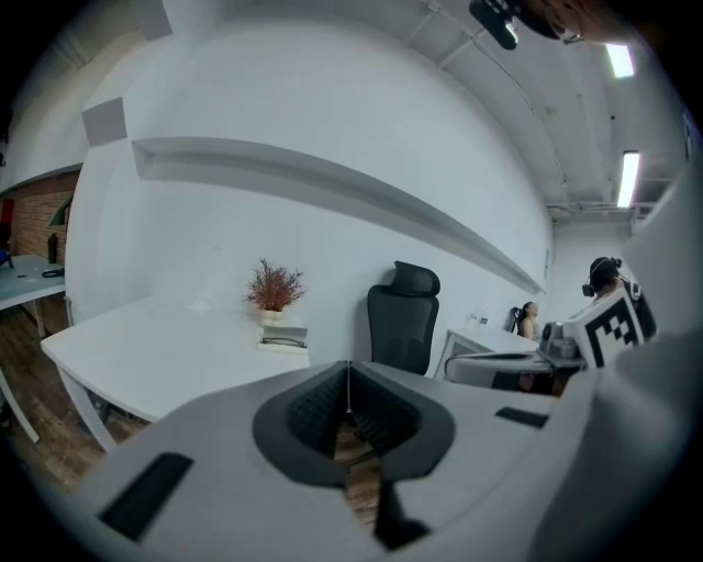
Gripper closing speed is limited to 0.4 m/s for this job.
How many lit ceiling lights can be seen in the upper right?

There are two lit ceiling lights.

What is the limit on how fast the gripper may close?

0.4 m/s

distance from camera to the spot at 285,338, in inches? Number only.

20.3

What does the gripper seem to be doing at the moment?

Nothing yet; it's holding no object

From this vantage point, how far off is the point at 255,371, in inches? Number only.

14.0

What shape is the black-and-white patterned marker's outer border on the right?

Roughly square

